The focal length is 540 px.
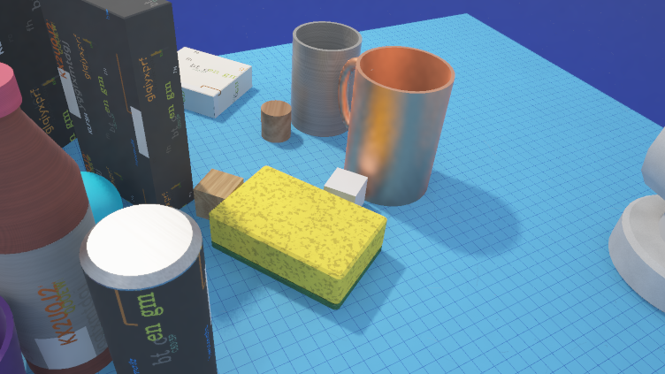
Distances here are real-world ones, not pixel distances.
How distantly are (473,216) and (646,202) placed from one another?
0.465ft

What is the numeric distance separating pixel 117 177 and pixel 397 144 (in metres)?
0.230

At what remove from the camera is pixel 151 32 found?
35.1 centimetres

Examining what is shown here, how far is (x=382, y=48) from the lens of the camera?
0.460 metres

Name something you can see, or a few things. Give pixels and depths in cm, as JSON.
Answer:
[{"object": "cylinder", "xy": [276, 121], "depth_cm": 52.1}, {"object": "mug", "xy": [321, 75], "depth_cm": 50.7}, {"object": "sponge", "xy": [298, 234], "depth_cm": 39.0}, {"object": "box", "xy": [120, 83], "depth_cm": 36.9}]

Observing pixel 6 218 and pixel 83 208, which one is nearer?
pixel 6 218

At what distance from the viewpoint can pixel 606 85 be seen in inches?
83.61

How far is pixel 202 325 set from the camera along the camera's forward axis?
0.271 m

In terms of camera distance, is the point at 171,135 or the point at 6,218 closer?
the point at 6,218

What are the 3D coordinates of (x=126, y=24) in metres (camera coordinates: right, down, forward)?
(-0.126, -0.100, 0.333)

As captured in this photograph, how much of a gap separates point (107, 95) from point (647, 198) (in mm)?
439

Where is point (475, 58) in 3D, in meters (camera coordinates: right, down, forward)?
(0.190, -0.170, 0.719)

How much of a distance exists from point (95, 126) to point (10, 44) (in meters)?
0.090

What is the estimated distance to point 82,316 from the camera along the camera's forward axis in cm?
30.2

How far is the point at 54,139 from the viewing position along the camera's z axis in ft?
1.611

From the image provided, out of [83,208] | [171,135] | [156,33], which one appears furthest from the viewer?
[171,135]

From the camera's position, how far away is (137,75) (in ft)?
1.170

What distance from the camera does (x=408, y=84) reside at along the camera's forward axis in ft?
1.586
